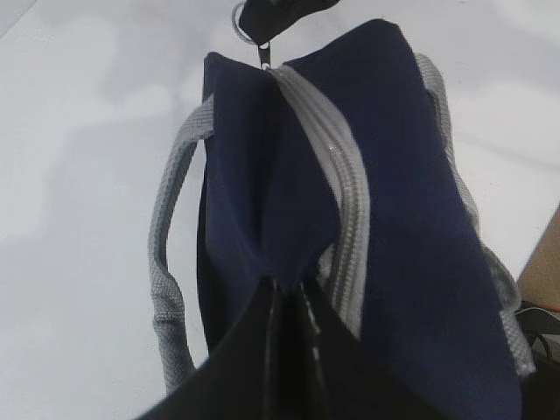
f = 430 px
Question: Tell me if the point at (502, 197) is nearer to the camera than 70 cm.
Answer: Yes

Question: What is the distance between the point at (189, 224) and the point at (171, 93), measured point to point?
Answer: A string stretched from the point at (189, 224) to the point at (171, 93) would measure 14.3 cm.

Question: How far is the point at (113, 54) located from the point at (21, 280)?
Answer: As the crow flies, the point at (113, 54) to the point at (21, 280) is 24.9 cm.

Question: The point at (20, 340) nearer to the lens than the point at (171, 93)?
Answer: Yes

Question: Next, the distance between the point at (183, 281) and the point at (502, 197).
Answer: The distance of the point at (183, 281) from the point at (502, 197) is about 29.7 cm.

